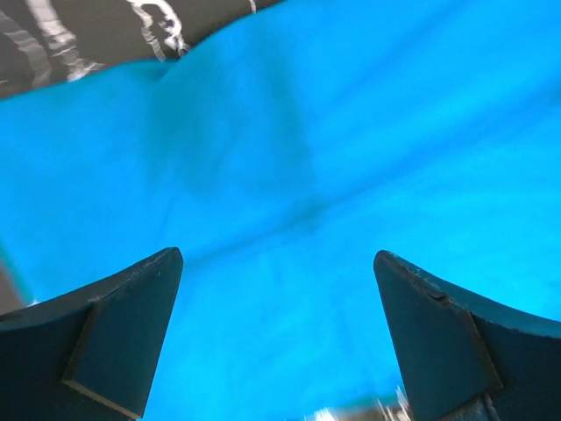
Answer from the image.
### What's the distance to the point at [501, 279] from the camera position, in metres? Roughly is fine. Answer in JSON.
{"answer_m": 0.25}

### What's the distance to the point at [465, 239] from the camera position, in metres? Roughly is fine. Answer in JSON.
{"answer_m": 0.24}

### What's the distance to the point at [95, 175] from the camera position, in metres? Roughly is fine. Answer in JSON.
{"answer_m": 0.21}

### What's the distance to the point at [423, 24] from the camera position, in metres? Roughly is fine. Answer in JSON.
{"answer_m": 0.19}

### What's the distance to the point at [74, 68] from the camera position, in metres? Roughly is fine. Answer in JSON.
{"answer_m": 0.19}

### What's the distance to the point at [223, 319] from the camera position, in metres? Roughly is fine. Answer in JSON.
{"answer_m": 0.25}

